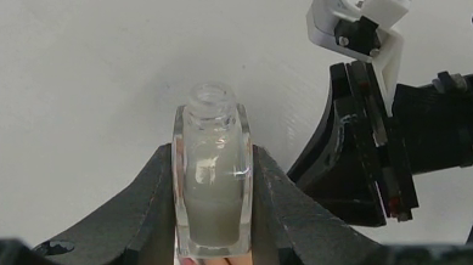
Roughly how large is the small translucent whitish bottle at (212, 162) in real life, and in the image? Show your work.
True size: about 4.6 cm
Opposite edges: (212, 83), (212, 257)
Size in pixels = 257 - 83 = 174 px
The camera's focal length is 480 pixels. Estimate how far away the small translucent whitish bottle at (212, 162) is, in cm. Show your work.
Distance from the camera = focal length * true size / size in pixels = 480 * 4.6 / 174 = 12.7 cm
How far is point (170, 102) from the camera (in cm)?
42.1
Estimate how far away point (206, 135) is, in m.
0.122
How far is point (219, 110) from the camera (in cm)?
12.5
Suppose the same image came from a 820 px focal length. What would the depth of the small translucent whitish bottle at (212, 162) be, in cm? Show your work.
Distance from the camera = focal length * true size / size in pixels = 820 * 4.6 / 174 = 21.7 cm
